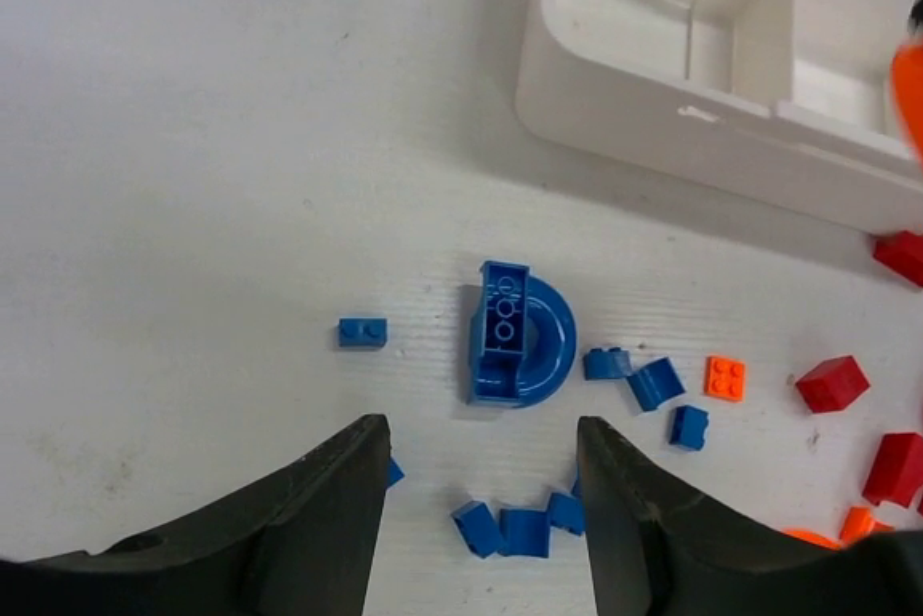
Check whether the end effector's approach axis comes within 4.8 centimeters of the small orange lego at (727,375). (yes/no)
No.
17 centimeters forward along the gripper axis — would that still leave it short of the small orange lego at (727,375)? (yes/no)
No.
